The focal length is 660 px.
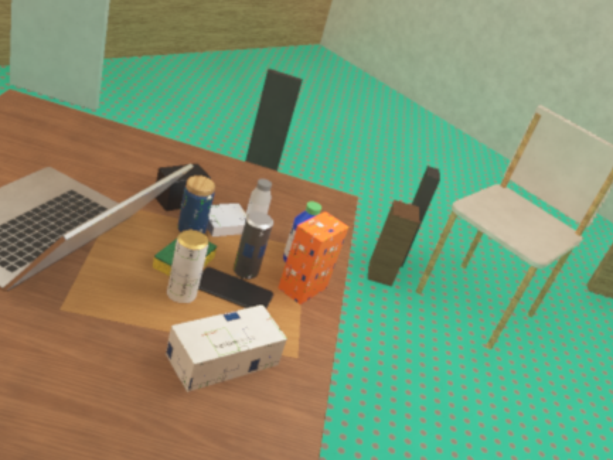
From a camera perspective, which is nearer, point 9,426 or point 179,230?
point 9,426

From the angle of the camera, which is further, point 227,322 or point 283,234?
point 283,234

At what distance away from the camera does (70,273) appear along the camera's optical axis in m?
1.218

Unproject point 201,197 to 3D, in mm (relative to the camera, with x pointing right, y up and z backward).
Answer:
(-208, 65, -1339)

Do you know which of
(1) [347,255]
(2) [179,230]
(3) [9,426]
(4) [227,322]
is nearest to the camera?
(3) [9,426]

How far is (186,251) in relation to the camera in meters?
1.157

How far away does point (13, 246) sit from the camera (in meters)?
1.218

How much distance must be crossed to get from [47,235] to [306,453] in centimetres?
63.2

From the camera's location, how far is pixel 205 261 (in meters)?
1.323

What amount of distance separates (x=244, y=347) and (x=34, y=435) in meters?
0.323

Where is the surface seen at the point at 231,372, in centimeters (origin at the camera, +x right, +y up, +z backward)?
(-12.3, -23.4, -110.0)

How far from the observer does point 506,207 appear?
2.722 metres

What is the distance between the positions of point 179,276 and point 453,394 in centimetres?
153.1

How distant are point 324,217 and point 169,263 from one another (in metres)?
0.307

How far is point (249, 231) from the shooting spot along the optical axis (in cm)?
126.7

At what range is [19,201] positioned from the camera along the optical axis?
132.8 centimetres

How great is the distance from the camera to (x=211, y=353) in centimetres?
105.8
